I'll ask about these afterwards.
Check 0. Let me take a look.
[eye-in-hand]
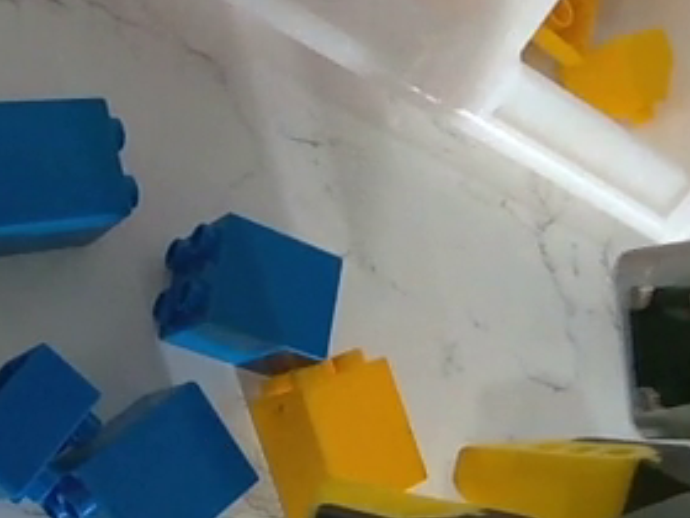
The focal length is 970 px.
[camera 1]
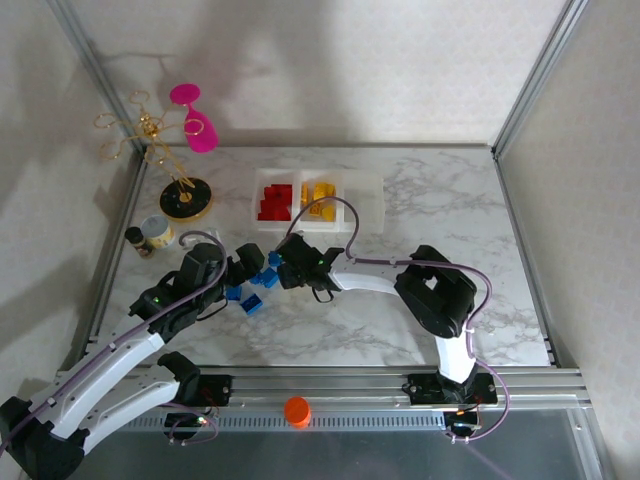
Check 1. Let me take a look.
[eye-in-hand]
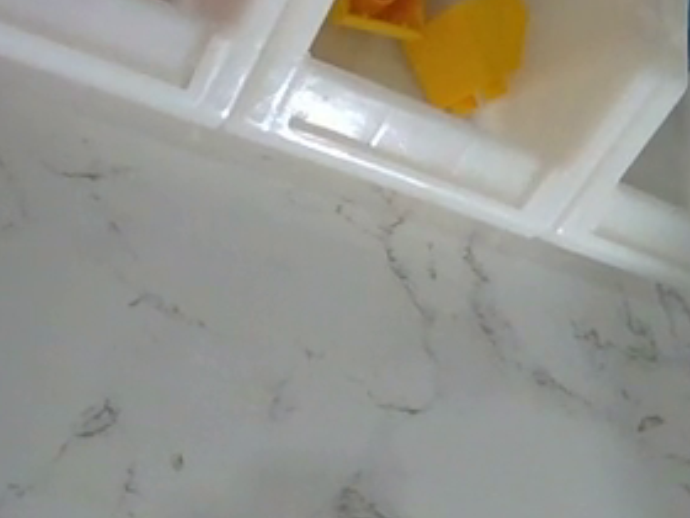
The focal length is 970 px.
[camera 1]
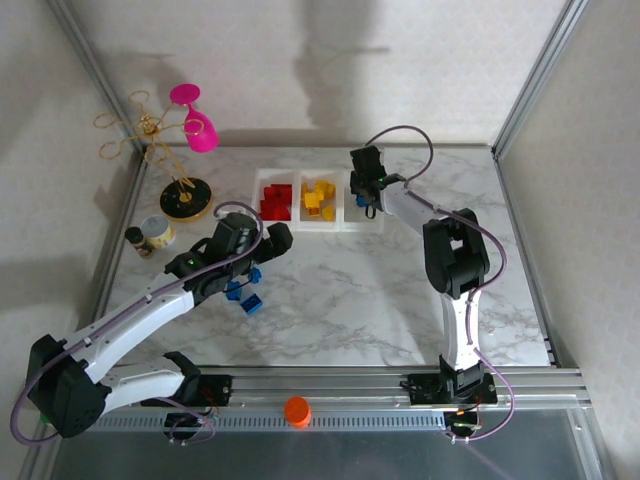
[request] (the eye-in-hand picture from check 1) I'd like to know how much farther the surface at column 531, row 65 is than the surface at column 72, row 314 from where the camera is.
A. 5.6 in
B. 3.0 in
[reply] B
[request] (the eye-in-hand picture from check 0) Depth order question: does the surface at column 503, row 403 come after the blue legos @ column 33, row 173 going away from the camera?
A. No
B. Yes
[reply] B
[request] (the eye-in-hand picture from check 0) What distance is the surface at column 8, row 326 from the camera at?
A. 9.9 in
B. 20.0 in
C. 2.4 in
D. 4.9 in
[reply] A
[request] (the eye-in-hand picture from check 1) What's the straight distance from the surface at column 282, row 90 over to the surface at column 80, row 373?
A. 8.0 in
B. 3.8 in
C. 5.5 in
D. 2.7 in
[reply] B
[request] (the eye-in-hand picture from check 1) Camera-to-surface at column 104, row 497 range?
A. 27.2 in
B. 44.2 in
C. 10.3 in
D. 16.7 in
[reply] C
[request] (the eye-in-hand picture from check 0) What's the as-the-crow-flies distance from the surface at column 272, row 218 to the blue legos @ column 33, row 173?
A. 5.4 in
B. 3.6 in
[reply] B
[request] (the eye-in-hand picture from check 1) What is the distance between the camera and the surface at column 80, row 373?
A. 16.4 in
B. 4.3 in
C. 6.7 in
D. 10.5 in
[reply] D
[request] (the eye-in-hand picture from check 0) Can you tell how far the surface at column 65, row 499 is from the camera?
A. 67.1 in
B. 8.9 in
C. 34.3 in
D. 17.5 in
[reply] B
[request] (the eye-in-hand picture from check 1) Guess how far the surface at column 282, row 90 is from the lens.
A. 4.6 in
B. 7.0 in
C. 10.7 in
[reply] C
